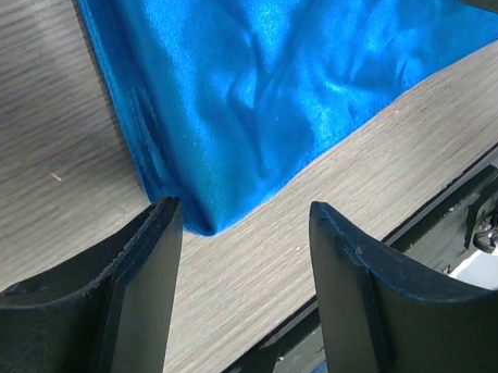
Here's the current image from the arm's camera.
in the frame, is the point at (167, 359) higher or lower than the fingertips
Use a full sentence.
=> The point at (167, 359) is lower in the frame.
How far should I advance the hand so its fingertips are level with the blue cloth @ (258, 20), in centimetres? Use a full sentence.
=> The approach depth from the fingertips to the blue cloth @ (258, 20) is about 4.7 centimetres.
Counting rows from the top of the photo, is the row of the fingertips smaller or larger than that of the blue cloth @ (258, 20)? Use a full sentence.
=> The row number is larger for the fingertips.
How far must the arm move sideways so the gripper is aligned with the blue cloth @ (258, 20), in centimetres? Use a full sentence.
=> The lateral offset of the blue cloth @ (258, 20) from the gripper fingertips is 0.5 centimetres to the right.
